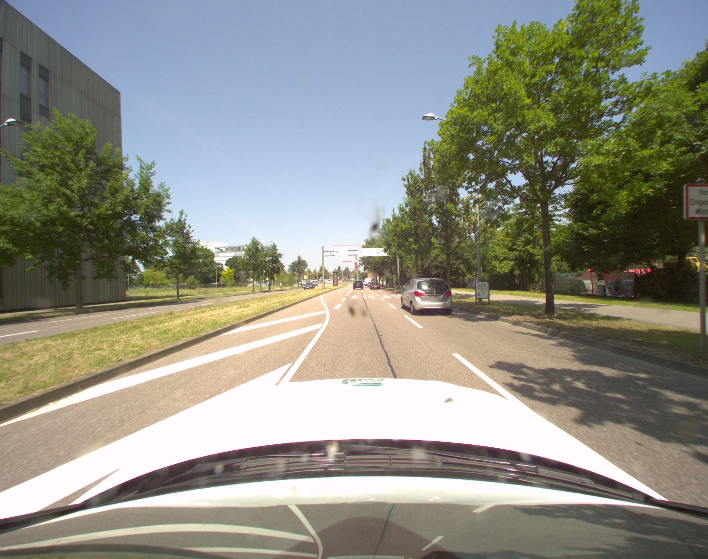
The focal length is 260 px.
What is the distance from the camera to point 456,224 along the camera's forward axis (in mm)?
17108

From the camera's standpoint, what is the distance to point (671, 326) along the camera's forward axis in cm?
664

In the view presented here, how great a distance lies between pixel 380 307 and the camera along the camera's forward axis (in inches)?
599

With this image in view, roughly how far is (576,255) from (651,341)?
51.0 feet

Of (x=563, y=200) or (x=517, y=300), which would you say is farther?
(x=517, y=300)

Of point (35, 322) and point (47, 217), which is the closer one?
point (35, 322)

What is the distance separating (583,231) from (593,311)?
9366 millimetres

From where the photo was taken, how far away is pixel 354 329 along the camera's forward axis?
320 inches

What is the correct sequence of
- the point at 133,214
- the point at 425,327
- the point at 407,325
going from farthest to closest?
the point at 133,214 > the point at 407,325 > the point at 425,327

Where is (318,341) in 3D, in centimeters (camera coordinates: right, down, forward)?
(-102, 159, 676)

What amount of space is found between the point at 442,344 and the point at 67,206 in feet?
79.5

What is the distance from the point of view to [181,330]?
25.2 ft

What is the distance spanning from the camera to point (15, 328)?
37.8 ft

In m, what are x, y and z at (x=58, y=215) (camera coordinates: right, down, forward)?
(-18.45, -3.80, 16.27)

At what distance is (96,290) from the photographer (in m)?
26.7

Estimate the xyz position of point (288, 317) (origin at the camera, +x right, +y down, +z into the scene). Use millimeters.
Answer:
(-2998, 1655, 11210)

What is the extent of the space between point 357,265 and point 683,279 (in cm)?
5935

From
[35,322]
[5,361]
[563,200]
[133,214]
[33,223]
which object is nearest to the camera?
[5,361]

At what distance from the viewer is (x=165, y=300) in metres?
30.5

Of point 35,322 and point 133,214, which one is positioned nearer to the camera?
point 35,322

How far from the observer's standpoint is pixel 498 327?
802 cm

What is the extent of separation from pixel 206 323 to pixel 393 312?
759 centimetres

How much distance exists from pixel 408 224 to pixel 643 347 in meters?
23.4
